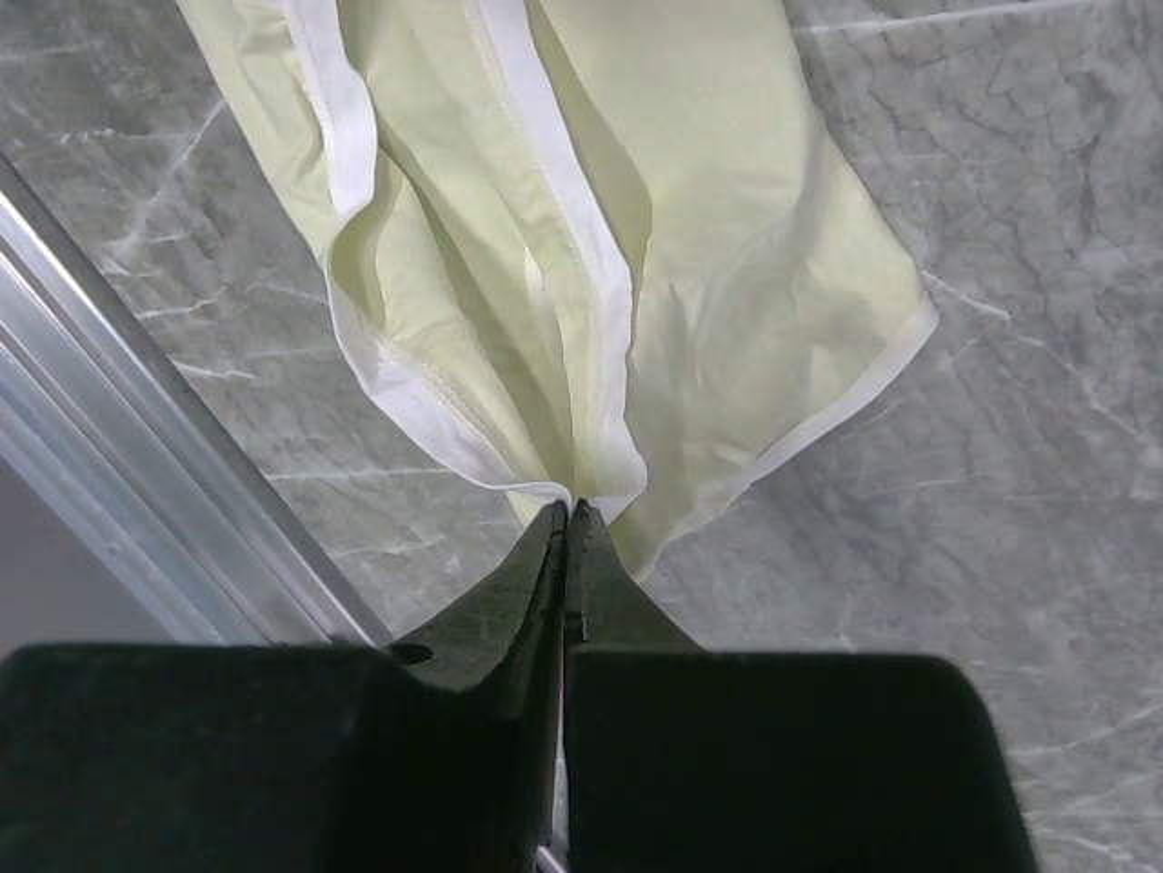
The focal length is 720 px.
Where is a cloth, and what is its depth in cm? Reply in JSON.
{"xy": [620, 280], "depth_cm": 18.8}
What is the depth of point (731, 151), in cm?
18.8
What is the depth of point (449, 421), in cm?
16.6
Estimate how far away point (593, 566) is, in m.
0.106
